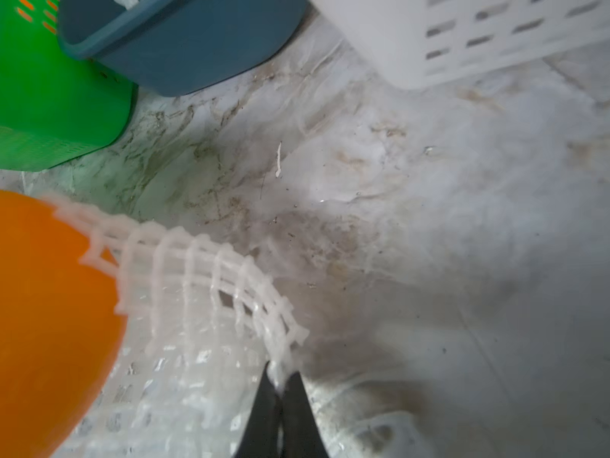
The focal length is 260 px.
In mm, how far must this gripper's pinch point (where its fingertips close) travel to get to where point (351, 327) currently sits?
38

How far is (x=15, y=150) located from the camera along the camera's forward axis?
19.2cm

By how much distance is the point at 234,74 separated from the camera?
0.16 metres

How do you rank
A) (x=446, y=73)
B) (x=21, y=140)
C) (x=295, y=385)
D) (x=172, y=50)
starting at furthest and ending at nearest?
(x=21, y=140)
(x=172, y=50)
(x=446, y=73)
(x=295, y=385)

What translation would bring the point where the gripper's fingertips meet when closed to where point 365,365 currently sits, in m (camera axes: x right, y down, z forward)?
(0.034, 0.004, 0.018)

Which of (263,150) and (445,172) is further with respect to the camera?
(263,150)

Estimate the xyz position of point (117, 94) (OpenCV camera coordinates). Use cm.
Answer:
(-15.3, -10.2, 19.4)

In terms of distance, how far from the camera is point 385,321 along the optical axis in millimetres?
112

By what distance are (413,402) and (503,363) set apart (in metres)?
0.03

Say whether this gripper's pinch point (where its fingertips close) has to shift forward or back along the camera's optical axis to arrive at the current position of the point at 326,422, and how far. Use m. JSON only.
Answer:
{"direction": "forward", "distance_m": 0.021}

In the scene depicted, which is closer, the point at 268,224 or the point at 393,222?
the point at 393,222

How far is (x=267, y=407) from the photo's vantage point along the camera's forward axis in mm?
70

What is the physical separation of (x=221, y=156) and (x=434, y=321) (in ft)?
0.47

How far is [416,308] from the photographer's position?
108mm

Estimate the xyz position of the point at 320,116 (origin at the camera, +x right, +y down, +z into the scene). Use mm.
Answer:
(8, -56, 137)

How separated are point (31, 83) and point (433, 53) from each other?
0.22 metres

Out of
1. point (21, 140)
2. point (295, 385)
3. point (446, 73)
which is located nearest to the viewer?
point (295, 385)

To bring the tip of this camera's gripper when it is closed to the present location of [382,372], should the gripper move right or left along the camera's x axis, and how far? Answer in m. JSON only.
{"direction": "right", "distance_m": 0.040}

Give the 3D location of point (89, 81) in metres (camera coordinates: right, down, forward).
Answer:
(-0.157, -0.100, 0.171)

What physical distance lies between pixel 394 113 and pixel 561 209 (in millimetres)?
68

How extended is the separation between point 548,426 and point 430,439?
3.6cm

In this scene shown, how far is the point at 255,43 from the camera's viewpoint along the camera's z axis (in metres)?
0.14

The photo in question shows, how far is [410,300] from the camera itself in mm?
110

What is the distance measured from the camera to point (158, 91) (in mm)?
176

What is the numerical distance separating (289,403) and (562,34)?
13.5 cm

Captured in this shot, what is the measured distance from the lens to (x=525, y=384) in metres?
0.09

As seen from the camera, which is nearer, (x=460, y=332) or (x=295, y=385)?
(x=295, y=385)
